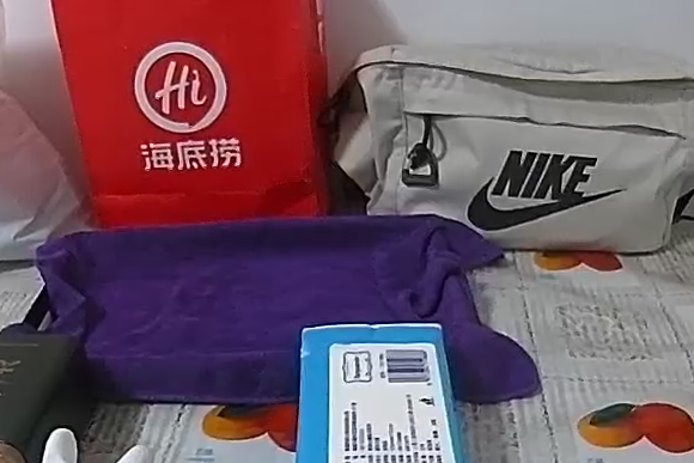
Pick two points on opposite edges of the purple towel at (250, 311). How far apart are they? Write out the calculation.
Physical size ≈ 35.3 cm
Opposite edges: (31, 312), (477, 310)
Size in pixels = √((477 − 31)² + (312 − 310)²) = 446 px
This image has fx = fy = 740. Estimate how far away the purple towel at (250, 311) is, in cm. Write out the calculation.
Distance = focal length × physical size / size in pixels = 740 × 35.3 / 446 = 58.6 cm
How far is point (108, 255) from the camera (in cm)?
66.0
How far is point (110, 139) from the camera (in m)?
0.670
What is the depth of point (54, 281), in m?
0.597
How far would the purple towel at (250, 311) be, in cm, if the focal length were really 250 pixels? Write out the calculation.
Distance = focal length × physical size / size in pixels = 250 × 35.3 / 446 = 19.8 cm
